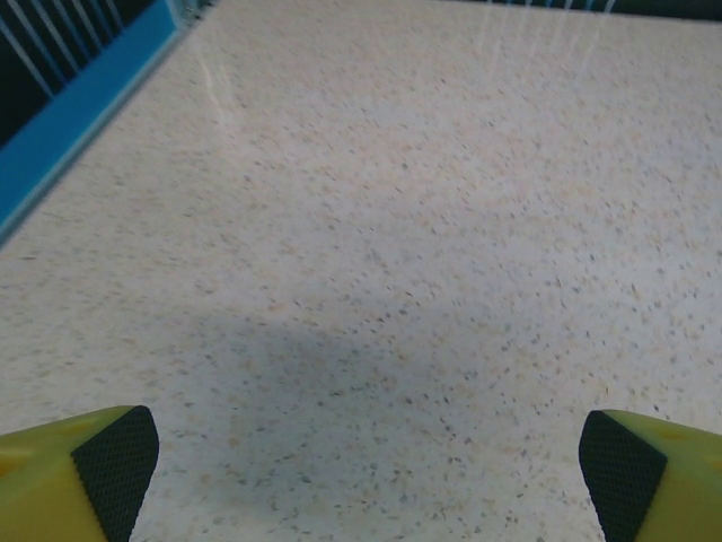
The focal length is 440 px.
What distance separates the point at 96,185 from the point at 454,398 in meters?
0.260

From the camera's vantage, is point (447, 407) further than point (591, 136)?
No

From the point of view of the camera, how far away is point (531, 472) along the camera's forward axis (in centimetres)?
18.3

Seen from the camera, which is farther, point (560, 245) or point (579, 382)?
point (560, 245)

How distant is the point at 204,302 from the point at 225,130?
0.145 meters

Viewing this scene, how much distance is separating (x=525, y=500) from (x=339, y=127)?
25.6cm

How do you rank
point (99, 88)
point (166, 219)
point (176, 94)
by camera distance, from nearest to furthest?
point (166, 219) → point (176, 94) → point (99, 88)

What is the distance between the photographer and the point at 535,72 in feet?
1.156

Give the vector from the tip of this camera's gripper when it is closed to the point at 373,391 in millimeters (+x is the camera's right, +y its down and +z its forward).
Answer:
(5, 22, 112)

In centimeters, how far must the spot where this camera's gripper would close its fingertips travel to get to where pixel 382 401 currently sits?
11.2

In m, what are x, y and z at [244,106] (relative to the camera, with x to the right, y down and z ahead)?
(-0.089, -0.125, 0.334)

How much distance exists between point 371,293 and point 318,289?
0.029 m

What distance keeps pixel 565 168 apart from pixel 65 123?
396 mm

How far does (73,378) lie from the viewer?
21.1 centimetres

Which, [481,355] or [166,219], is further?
[166,219]

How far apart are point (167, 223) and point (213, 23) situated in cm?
25.1

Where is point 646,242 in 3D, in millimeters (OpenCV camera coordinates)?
(165, -16, 251)

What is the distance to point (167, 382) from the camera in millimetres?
209

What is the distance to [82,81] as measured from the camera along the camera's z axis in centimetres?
37.9

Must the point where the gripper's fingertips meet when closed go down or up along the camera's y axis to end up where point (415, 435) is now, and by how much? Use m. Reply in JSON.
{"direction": "down", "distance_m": 0.038}

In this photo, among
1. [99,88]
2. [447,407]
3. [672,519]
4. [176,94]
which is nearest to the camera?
[672,519]

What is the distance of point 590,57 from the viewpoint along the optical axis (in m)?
0.365

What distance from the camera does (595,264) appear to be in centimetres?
24.3

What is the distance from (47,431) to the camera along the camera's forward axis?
7.7 centimetres

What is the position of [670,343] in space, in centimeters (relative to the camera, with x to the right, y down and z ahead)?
(15.4, 3.6, 21.5)

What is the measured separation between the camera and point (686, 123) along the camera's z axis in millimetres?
312

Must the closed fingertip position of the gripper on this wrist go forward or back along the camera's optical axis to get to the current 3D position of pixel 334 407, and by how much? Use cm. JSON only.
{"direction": "forward", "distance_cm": 10.8}
